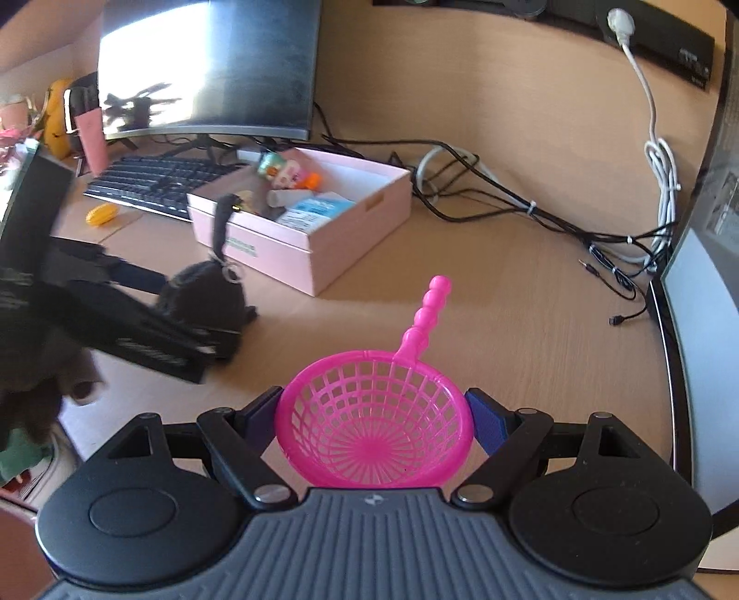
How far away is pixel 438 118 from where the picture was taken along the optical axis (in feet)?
1.49

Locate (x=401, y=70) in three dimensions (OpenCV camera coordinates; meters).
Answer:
(0.039, -0.371, 0.430)

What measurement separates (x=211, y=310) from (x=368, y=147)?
1.362 ft

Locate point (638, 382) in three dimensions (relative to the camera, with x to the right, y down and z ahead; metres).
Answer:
(0.261, 0.067, 0.265)

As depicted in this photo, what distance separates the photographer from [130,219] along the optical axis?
17.38 inches

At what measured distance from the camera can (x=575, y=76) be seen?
315 mm

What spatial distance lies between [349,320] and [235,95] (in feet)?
1.41

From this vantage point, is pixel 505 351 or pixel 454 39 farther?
pixel 454 39

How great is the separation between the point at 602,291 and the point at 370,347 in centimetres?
30.3

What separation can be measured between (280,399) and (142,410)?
189 mm

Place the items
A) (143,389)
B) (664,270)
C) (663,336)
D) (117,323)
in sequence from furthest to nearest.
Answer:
(664,270), (663,336), (143,389), (117,323)

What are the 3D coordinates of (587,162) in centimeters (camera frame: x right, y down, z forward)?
(29.3, -21.1, 37.9)

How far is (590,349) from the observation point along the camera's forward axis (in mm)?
295

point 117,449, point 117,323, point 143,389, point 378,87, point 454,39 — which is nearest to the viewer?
point 117,449

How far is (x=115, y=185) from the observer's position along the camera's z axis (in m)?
0.49

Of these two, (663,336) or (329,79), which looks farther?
(329,79)

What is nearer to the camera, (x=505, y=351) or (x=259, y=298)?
(x=505, y=351)

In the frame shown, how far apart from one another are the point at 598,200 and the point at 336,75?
0.46m

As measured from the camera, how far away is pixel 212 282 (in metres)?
0.24

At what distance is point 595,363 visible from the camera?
283mm

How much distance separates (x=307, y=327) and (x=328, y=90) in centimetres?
44.7

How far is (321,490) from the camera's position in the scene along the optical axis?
0.06 m

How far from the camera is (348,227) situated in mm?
329
